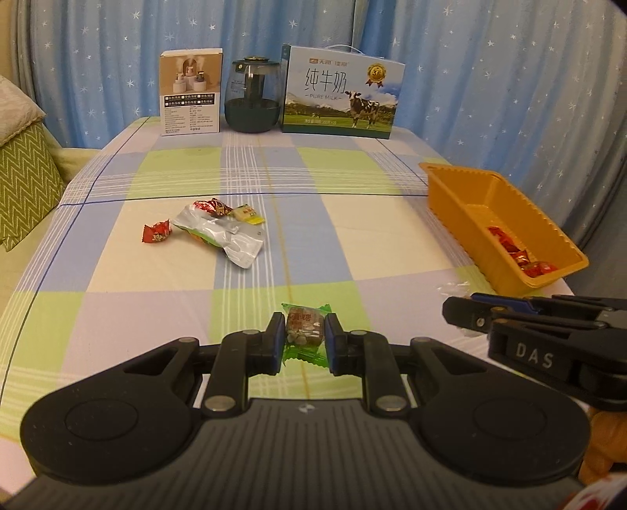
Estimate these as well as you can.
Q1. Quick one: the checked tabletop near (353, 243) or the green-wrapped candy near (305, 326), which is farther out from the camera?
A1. the checked tabletop

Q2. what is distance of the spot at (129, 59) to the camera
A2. 0.72m

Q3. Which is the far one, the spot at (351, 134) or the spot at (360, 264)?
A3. the spot at (351, 134)

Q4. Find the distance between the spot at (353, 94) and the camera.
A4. 0.59m

